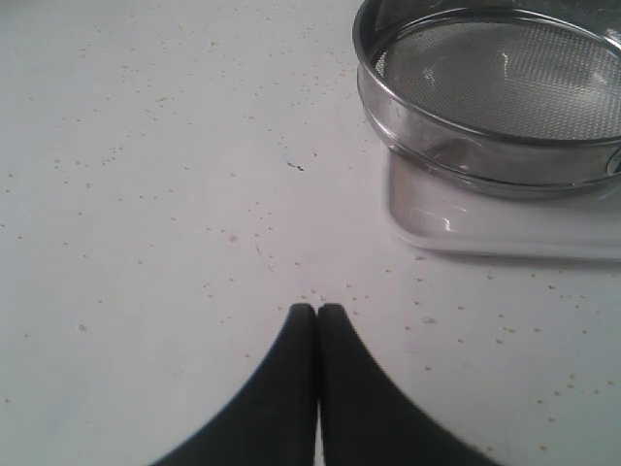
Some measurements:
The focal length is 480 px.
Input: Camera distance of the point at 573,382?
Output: 21.6 cm.
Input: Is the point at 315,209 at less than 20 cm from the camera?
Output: No.
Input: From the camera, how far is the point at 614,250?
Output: 25.3 cm.
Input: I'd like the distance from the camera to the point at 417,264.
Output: 26.3 cm.
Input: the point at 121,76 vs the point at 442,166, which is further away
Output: The point at 121,76.
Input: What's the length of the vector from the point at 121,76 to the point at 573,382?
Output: 38.7 cm.
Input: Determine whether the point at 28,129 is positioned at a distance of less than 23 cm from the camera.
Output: No.
